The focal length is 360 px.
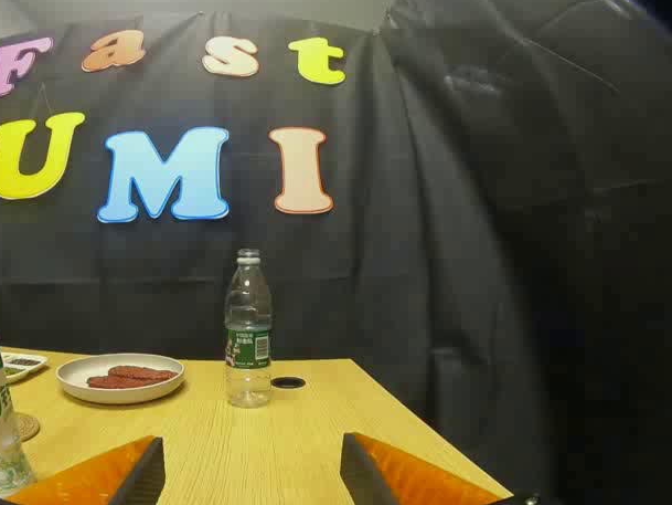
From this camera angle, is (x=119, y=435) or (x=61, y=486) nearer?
(x=61, y=486)

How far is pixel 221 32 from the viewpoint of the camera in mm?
973

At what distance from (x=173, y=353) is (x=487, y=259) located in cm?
79.6

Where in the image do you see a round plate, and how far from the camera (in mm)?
(121, 379), 416 mm

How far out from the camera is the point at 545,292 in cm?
71.6

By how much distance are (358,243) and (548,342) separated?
1.827 ft

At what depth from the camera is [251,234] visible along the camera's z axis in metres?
0.875

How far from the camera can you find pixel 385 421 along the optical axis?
37.7cm

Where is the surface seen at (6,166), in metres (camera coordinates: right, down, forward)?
(-0.893, -0.334, 0.680)

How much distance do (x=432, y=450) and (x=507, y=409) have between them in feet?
1.815

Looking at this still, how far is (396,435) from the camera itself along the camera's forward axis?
0.338 m

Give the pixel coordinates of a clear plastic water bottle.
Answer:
[247, 329]

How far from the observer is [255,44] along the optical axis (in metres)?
0.999

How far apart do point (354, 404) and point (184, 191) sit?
2.296 feet

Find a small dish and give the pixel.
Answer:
(23, 364)

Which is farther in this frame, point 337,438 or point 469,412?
point 469,412

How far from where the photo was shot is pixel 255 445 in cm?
30.1

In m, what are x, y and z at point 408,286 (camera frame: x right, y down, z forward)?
(0.187, 0.095, 0.907)

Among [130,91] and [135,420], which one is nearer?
[135,420]

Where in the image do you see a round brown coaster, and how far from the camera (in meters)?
(29, 428), 0.230 meters

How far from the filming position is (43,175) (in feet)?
2.361
